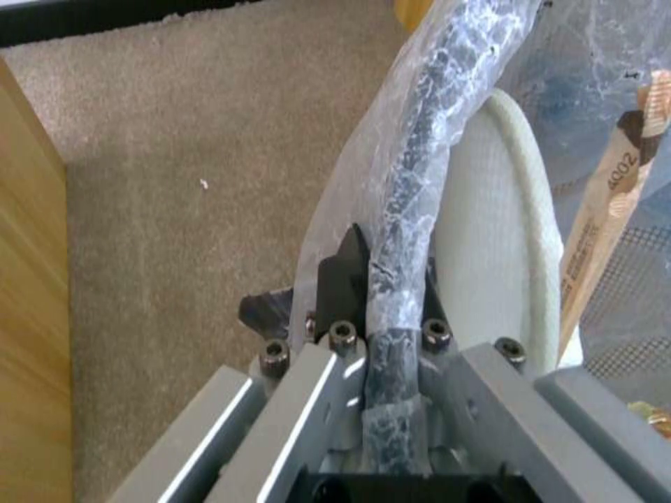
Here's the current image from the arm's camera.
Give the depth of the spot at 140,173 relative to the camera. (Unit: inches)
19.5 inches or so.
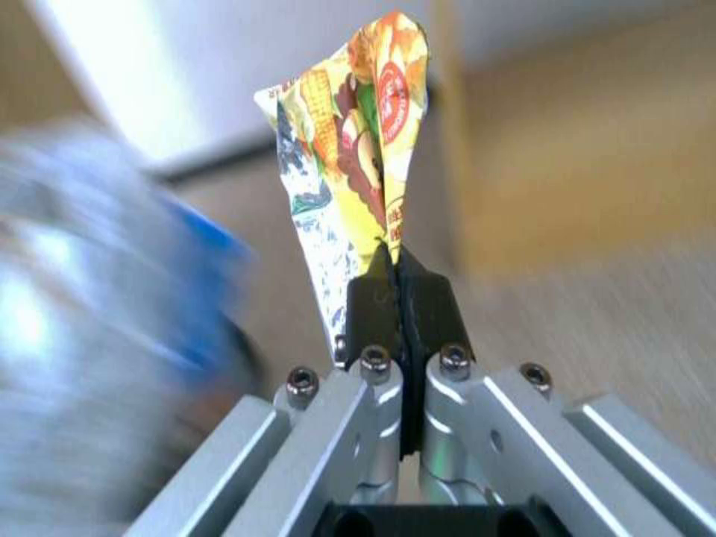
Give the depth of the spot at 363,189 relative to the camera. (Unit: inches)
6.1 inches or so.
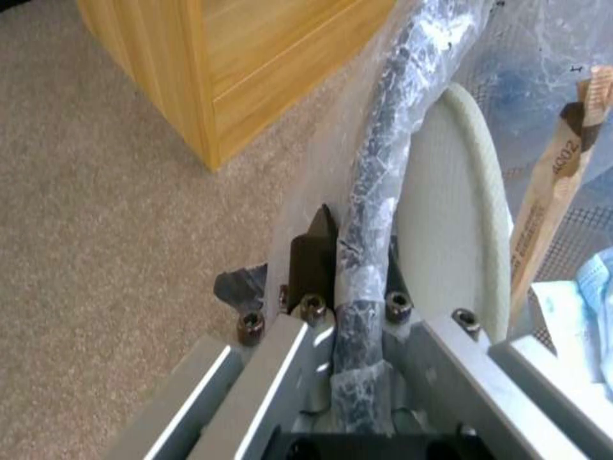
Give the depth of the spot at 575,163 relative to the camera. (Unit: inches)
4.6 inches or so.
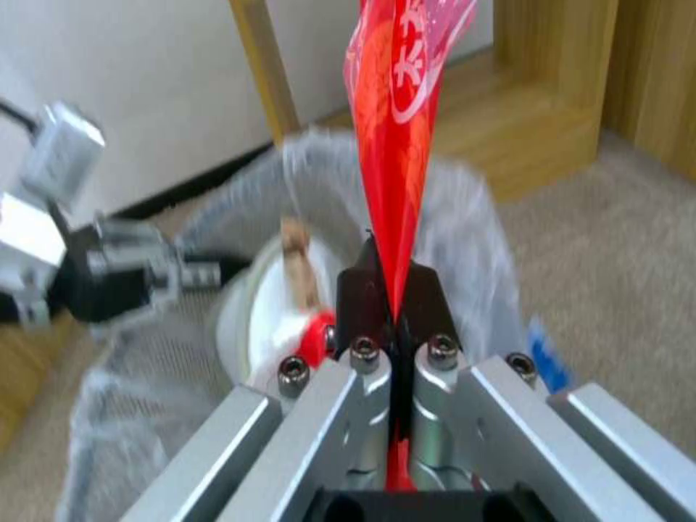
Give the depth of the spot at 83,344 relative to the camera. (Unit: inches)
32.4 inches or so.
